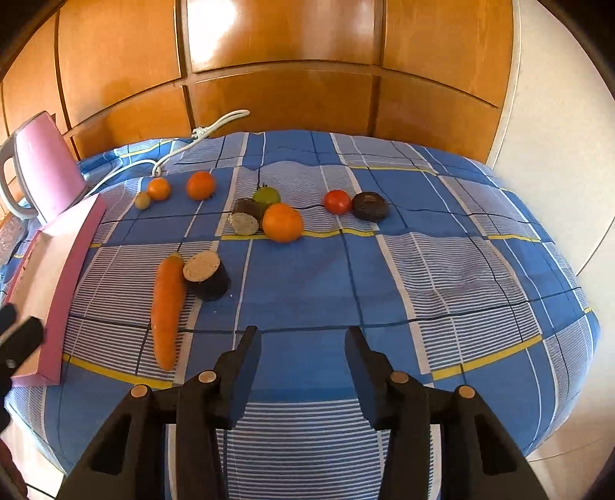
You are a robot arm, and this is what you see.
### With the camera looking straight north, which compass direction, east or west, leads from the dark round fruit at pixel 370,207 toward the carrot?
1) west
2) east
1

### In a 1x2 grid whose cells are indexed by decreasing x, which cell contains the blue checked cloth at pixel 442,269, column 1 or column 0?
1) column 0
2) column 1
1

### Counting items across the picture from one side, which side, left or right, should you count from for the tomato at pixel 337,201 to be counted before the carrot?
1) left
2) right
2

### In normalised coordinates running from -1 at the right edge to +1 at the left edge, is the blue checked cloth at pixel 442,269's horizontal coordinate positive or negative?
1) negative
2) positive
1

